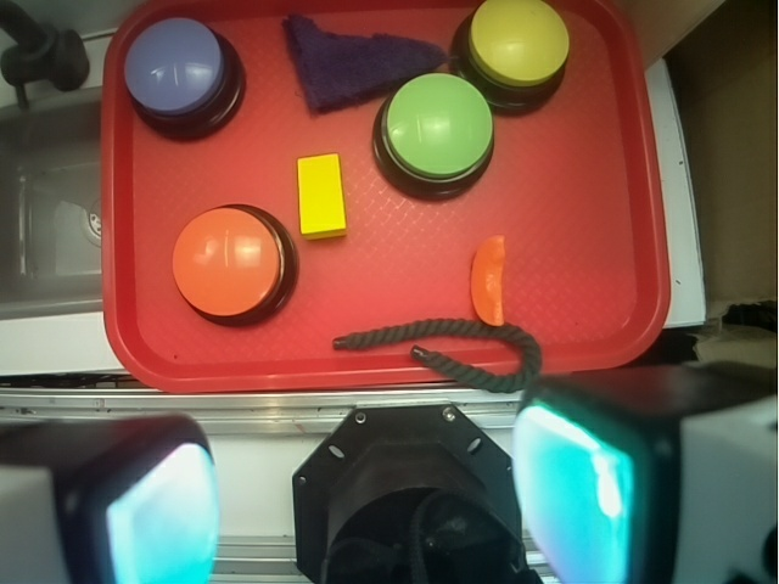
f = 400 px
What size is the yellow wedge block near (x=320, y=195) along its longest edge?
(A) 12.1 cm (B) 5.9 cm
B
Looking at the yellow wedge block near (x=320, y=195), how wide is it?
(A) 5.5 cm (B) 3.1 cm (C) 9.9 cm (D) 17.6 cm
B
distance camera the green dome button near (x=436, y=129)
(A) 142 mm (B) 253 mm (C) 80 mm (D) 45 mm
B
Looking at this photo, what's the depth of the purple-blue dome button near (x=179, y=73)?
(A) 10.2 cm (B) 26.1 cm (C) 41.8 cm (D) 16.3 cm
B
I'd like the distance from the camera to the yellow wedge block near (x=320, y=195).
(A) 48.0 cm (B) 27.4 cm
B
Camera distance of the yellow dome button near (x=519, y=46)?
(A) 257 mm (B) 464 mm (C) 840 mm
A
